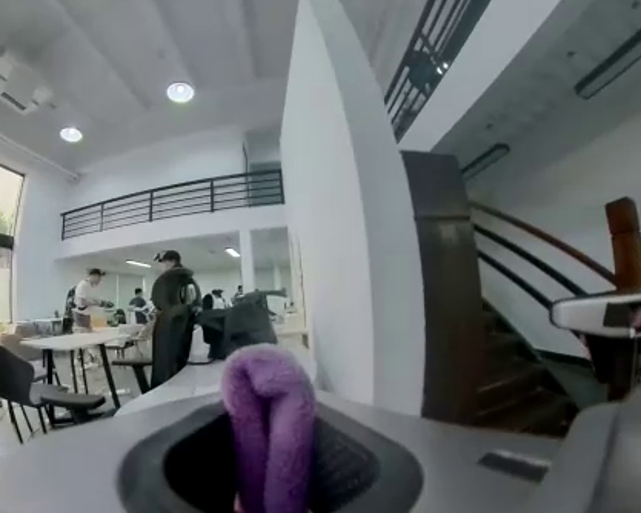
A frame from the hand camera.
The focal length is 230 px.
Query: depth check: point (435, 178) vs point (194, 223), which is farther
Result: Probably point (194, 223).
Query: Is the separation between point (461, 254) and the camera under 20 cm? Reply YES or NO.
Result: NO
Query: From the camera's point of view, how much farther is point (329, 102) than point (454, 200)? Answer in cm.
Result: Looks like 11 cm.
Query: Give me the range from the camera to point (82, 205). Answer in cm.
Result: Roughly 350 cm from the viewpoint.
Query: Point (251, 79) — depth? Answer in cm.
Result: The depth is 379 cm.
